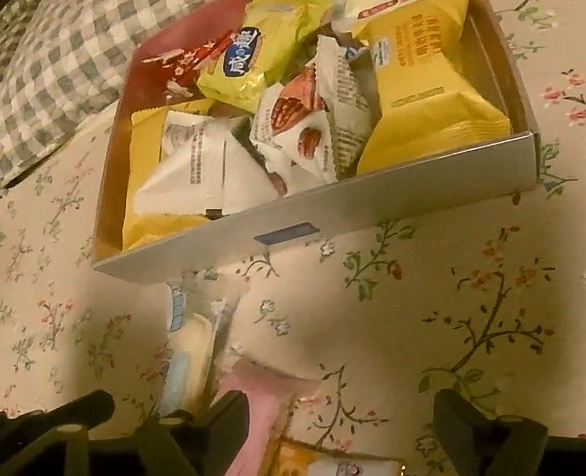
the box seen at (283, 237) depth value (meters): 0.234
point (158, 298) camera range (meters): 0.288
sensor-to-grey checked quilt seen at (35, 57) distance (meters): 0.392
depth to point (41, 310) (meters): 0.350
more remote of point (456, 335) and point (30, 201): point (30, 201)
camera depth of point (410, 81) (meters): 0.192
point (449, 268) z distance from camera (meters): 0.202
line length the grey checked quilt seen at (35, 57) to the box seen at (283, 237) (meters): 0.358
